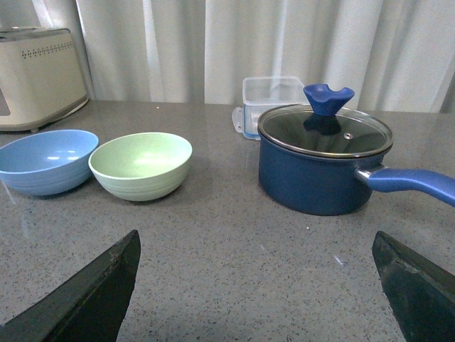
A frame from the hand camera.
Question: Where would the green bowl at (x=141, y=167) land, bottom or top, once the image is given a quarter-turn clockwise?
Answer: top

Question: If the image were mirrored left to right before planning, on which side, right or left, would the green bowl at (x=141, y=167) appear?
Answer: right

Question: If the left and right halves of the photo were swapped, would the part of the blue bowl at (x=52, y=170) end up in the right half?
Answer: yes

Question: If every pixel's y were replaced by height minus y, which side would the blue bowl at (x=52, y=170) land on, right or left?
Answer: left

